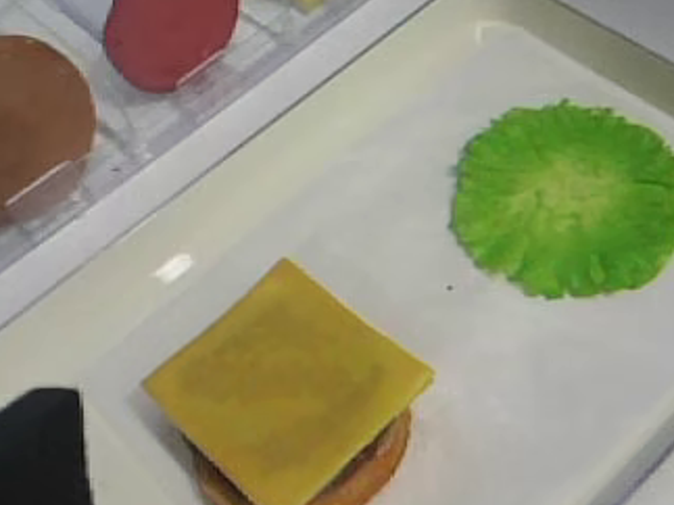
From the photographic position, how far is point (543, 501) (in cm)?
40.7

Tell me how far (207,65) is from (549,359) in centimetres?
25.3

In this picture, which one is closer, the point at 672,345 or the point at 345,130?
the point at 672,345

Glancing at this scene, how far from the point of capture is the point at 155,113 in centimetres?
57.4

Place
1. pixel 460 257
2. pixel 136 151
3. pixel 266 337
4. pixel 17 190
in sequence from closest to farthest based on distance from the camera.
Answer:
pixel 266 337, pixel 460 257, pixel 17 190, pixel 136 151

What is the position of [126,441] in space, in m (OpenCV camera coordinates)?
(-0.092, 0.083, 0.458)

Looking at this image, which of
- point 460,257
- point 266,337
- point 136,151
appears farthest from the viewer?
point 136,151

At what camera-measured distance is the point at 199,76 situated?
56.8cm

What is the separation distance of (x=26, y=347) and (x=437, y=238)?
0.197 meters

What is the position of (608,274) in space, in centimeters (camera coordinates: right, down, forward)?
(12.4, 1.0, 45.9)

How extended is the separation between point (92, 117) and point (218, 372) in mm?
180

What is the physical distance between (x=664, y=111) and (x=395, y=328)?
18.2cm

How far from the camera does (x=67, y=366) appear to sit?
485 mm

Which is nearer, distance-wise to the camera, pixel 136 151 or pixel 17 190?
pixel 17 190

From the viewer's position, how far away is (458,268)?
477 millimetres

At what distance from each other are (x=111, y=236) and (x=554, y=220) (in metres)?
0.225

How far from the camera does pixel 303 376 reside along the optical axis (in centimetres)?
41.1

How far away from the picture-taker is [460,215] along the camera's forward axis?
1.616ft

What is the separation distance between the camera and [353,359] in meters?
0.411

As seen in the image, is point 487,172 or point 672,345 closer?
point 672,345

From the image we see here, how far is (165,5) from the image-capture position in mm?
534

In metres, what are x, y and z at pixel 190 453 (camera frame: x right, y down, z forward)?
(-0.062, 0.086, 0.444)

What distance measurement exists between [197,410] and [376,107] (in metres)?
0.209
